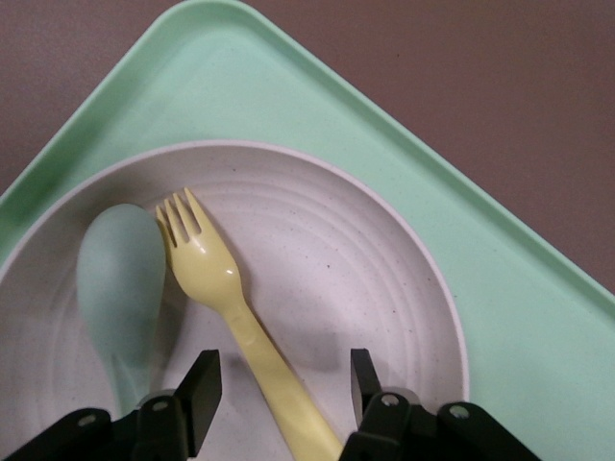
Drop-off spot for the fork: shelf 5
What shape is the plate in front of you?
Round
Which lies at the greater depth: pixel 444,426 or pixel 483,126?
Pixel 483,126.
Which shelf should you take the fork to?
Shelf 5
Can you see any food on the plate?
No, there is no food on the plate.
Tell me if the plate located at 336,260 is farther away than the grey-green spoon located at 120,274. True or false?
True.
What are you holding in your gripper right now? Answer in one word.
Nothing
